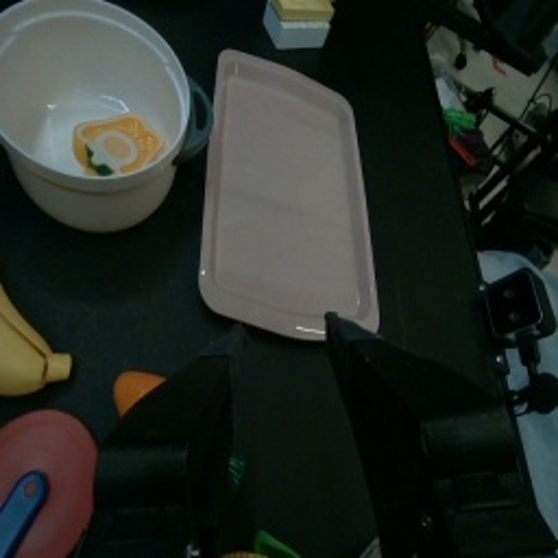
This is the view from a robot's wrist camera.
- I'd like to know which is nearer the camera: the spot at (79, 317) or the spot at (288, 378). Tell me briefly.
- The spot at (79, 317), by the look of it.
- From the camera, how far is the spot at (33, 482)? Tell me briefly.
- 166 millimetres from the camera.
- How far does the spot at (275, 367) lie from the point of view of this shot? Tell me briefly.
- Depth: 245 millimetres.
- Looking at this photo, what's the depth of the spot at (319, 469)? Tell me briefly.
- It's 231 millimetres away.
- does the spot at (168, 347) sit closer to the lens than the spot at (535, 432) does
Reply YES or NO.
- YES
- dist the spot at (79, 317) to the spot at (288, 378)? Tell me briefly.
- ~139 millimetres
